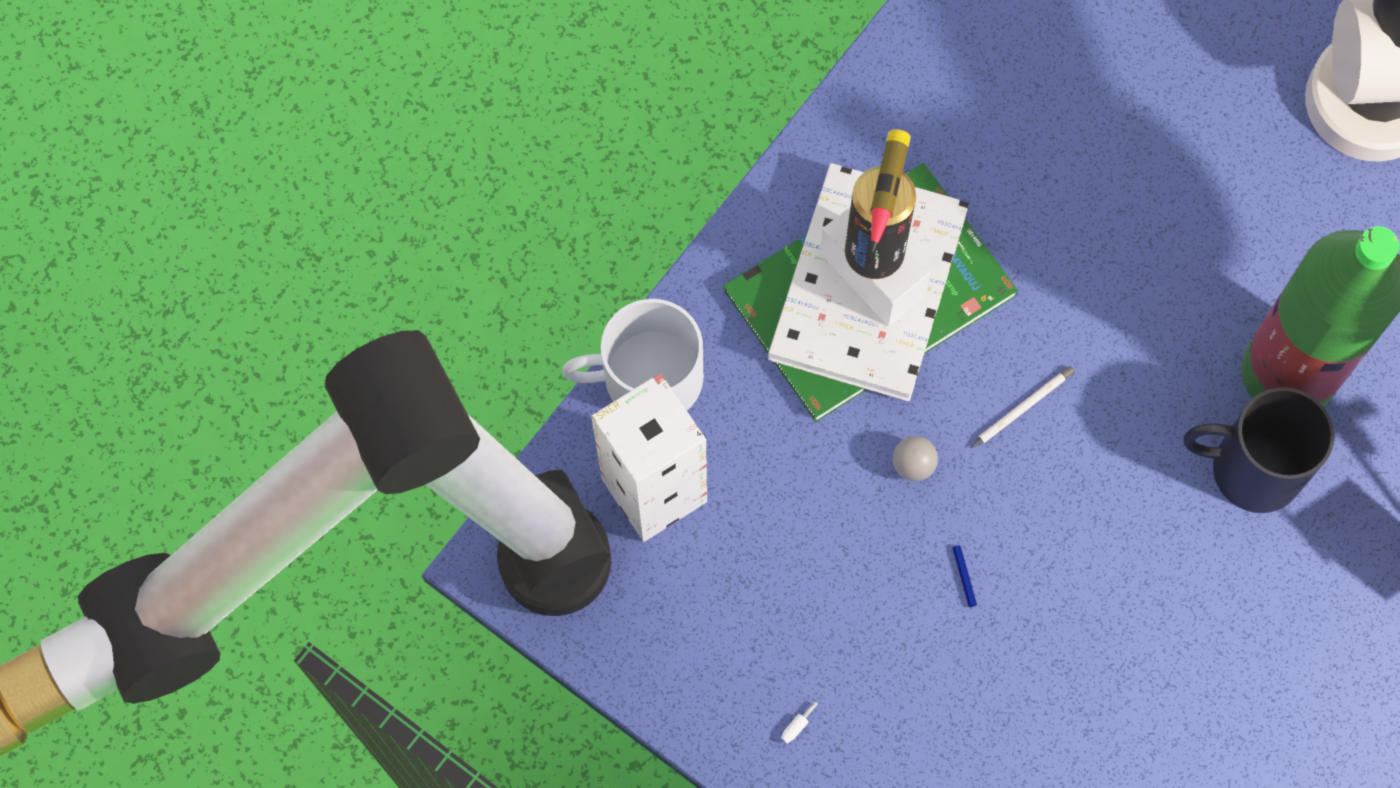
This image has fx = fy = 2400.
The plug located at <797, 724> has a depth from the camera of 2.06 m.
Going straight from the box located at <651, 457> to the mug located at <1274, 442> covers 0.59 m.
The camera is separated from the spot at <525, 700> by 2.95 m.
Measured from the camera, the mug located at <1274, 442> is 2.14 m away.
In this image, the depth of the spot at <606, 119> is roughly 3.19 m.
